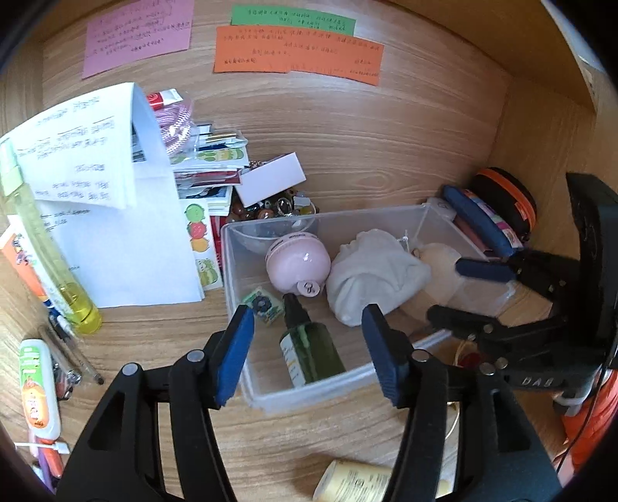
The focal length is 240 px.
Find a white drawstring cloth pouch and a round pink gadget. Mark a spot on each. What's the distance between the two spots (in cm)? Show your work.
White drawstring cloth pouch: at (374, 270), depth ≈ 19.4 cm
Round pink gadget: at (297, 267), depth ≈ 21.4 cm
Offset across the image ≈ 6.6 cm
Depth offset = 21.4 − 19.4 = 2.0 cm
Straight-line distance = √(offset across the image² + depth offset²) = √(6.6² + 2.0²) = 6.9 cm
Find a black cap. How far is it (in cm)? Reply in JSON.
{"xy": [296, 313], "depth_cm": 19.7}
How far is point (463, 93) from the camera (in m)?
0.277
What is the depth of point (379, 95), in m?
0.264
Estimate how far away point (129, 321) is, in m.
0.192
